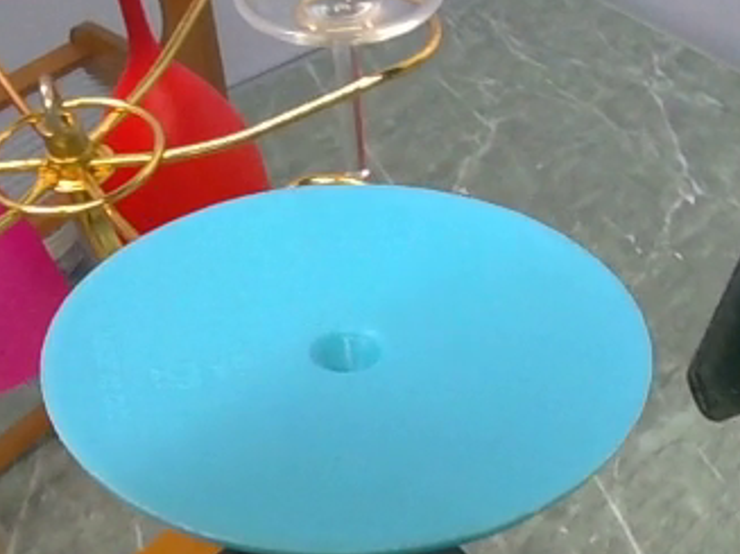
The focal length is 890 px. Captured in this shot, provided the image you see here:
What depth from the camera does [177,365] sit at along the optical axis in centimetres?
10.6

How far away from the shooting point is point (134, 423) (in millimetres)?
97

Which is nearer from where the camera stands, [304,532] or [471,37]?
[304,532]

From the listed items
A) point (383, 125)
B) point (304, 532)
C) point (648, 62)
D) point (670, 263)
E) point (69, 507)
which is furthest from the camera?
point (648, 62)

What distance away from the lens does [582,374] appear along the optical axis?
10.2 centimetres

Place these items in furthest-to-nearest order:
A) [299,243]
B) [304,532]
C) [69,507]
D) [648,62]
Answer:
[648,62] > [69,507] > [299,243] > [304,532]

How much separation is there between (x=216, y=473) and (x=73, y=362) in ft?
0.09

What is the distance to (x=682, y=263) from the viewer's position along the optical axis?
0.70m

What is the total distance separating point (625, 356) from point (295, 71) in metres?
0.85

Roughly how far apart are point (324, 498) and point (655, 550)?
19.40 inches

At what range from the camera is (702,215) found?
0.74 m

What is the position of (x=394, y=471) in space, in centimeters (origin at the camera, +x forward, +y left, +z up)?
(9.0, -0.3, -2.0)

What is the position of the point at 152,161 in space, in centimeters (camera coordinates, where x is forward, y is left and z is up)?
(28.1, 6.7, 3.5)

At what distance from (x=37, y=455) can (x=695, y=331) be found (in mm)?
476

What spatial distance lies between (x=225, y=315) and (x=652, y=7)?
102.4cm

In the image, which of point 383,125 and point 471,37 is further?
point 471,37

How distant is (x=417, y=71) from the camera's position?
2.993ft

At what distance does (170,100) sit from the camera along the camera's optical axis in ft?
1.24

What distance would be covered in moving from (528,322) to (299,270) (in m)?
0.03

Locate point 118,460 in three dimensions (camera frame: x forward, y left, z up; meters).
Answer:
(0.092, 0.026, -0.019)

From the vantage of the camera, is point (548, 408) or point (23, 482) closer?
point (548, 408)

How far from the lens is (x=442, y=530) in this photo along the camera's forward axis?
0.270ft

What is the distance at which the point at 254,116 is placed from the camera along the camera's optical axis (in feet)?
2.85
